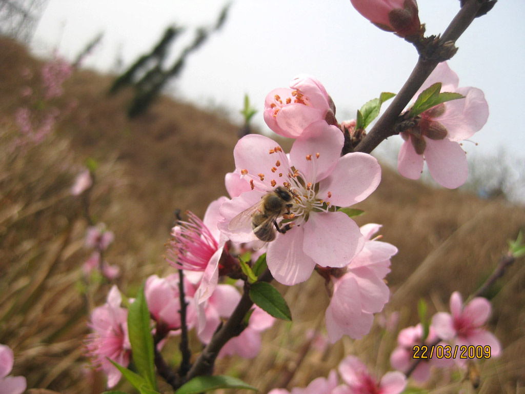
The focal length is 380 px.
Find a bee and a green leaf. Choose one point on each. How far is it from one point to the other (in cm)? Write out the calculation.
Bee: pixel (266, 214), depth ~ 8.4 cm
Green leaf: pixel (142, 338), depth ~ 9.0 cm
Difference across the image ~ 4.2 cm
Depth difference = 9.0 - 8.4 = 0.6 cm
Distance = sqrt(difference across the image**2 + depth difference**2) = sqrt(4.2**2 + 0.6**2) = 4.2 cm
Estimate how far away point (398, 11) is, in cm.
7.8
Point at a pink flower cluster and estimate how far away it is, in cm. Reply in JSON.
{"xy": [443, 132], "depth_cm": 8.9}
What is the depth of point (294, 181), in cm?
9.2
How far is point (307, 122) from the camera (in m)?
0.077
